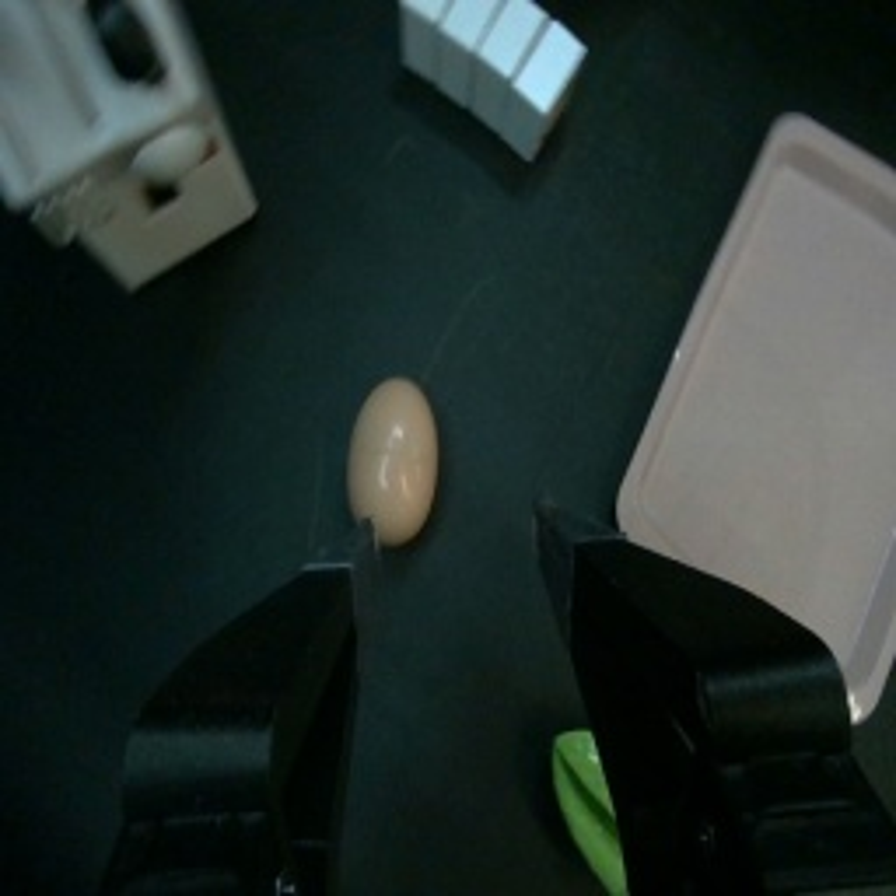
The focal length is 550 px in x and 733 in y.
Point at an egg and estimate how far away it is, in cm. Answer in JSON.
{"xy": [397, 456], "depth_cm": 24.4}
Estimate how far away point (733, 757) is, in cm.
7.2
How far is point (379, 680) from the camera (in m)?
0.26
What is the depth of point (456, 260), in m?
0.29
